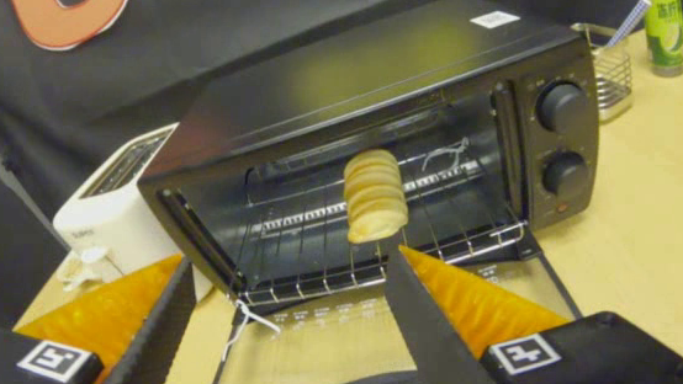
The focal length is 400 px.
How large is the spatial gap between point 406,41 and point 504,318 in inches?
10.84

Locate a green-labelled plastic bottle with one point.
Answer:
[661, 6]

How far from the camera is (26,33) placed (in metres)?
0.52

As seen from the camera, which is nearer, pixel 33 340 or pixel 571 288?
pixel 33 340

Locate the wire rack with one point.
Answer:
(349, 255)

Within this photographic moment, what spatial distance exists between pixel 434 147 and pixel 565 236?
0.554 feet

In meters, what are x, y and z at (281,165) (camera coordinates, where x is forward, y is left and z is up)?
(0.461, 0.068, 0.034)

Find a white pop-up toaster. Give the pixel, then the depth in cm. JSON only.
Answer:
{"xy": [115, 208], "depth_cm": 29.6}

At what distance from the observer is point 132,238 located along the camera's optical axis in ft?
1.03

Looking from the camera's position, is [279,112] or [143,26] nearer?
[279,112]

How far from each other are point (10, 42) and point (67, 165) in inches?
12.12

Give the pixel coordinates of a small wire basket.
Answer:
[609,78]

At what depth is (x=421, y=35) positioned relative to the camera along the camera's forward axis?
12.25 inches

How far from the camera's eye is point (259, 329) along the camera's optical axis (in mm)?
341

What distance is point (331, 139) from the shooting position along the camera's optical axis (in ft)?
0.75

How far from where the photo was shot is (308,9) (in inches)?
21.21

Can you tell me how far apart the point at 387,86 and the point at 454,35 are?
0.10 m

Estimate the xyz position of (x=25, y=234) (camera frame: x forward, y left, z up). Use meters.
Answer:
(0.684, 0.670, -0.150)

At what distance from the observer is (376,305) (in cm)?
32.9

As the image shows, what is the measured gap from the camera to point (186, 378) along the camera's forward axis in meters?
0.31

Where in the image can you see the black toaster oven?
[379, 134]

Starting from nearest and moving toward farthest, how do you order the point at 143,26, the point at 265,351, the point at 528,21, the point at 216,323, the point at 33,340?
the point at 33,340 → the point at 528,21 → the point at 265,351 → the point at 216,323 → the point at 143,26
